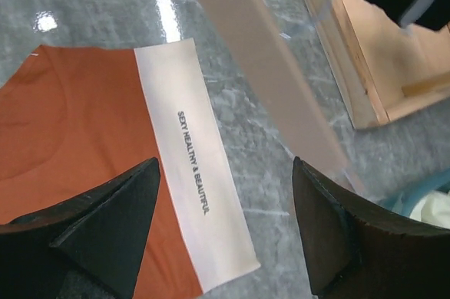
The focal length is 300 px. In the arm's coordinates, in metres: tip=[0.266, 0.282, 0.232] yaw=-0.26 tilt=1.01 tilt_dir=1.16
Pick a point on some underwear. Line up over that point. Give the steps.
Underwear: pixel (81, 114)
Where the gripper would land: (189, 164)
Gap right in the image ~ -0.122 m
Gap up in the image ~ 0.055 m
Image right, in the arm's axes = (cos(yaw), sin(yaw)) = (cos(-0.26), sin(-0.26)) = (0.966, -0.257)
Image up, in the arm's axes = (-sin(yaw), cos(yaw)) = (0.257, 0.966)
Move = gap right * image right + gap up * image up = -0.122 * (0.966, -0.257) + 0.055 * (0.257, 0.966) = (-0.104, 0.084) m
Target = tip + move = (0.266, 0.282) + (-0.104, 0.084) = (0.162, 0.366) m
Distance to move = sqrt((-0.104)**2 + 0.084**2) = 0.134 m
Already lined up (within 0.02 m)? 0.134 >= 0.02, so no
